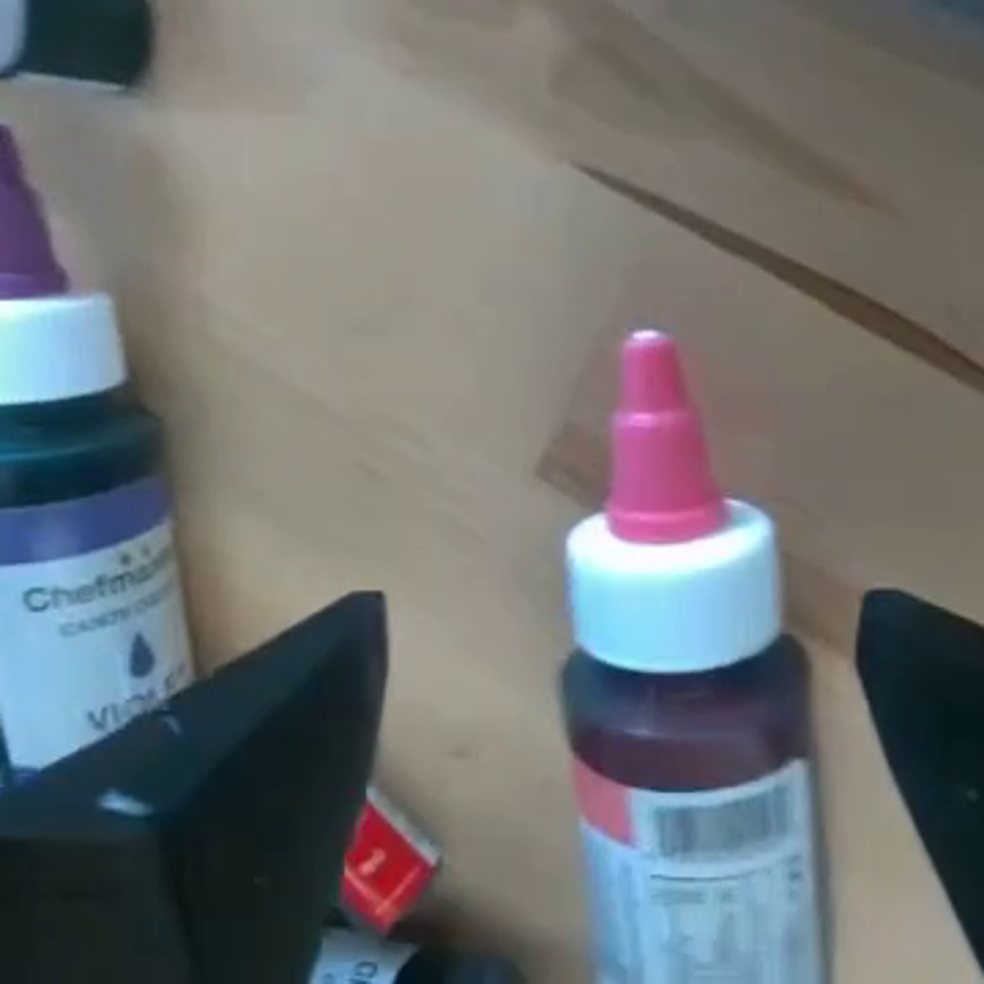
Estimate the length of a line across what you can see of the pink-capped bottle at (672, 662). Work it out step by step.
Actual size ≈ 3.4 cm
Opposite edges: (561, 673), (801, 651)
Size in pixels = √((801 − 561)² + (673 − 651)²) = 241 px
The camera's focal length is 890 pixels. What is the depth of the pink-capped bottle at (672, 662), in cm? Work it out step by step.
Distance = focal length × actual size / size in pixels = 890 × 3.4 / 241 = 12.6 cm
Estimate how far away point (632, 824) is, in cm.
11.9
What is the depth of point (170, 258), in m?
0.150
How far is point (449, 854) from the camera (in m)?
0.173
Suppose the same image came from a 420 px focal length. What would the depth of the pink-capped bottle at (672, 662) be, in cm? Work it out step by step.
Distance = focal length × actual size / size in pixels = 420 × 3.4 / 241 = 5.9 cm
